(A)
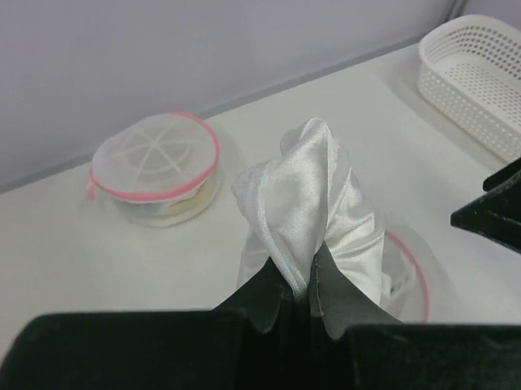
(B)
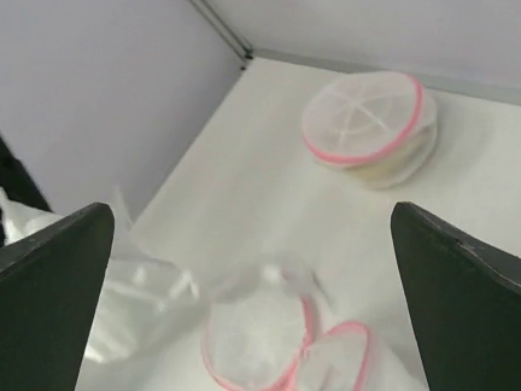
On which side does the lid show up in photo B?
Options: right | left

right

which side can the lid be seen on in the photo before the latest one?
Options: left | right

left

